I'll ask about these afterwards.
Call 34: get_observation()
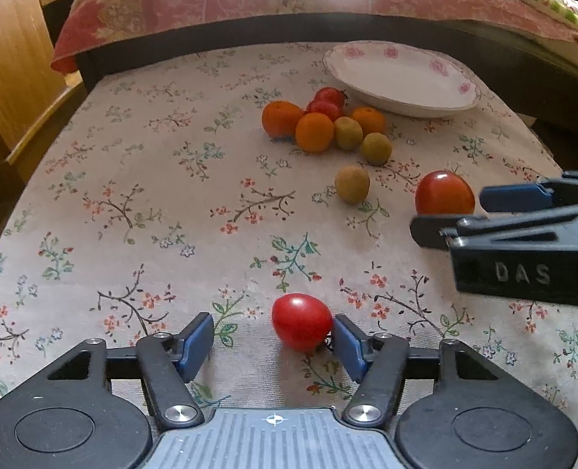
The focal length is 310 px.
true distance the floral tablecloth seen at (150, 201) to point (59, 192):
10.7 cm
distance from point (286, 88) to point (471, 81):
22.3 cm
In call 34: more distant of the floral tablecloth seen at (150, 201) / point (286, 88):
point (286, 88)
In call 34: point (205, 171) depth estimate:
24.4 cm
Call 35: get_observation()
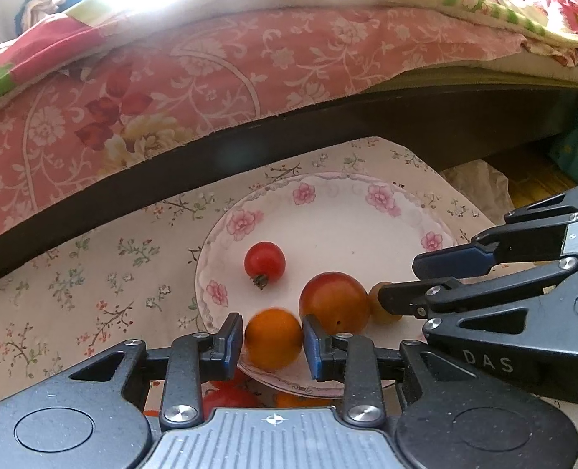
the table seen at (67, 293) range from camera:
23.5 cm
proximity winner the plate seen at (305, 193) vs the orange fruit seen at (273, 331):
the orange fruit
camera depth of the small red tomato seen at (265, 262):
21.4 cm
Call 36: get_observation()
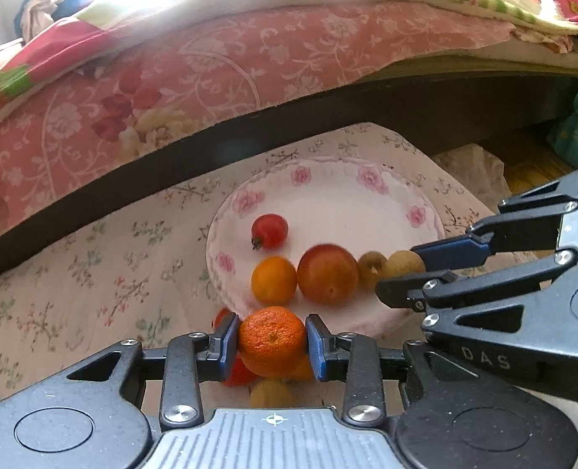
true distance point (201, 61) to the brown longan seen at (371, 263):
25.9 cm
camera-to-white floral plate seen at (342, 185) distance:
29.0 cm
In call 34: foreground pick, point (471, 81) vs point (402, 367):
point (402, 367)
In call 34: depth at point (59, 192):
23.1 cm
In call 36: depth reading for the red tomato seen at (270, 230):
24.7 cm
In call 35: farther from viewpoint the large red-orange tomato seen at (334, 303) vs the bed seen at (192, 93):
the bed
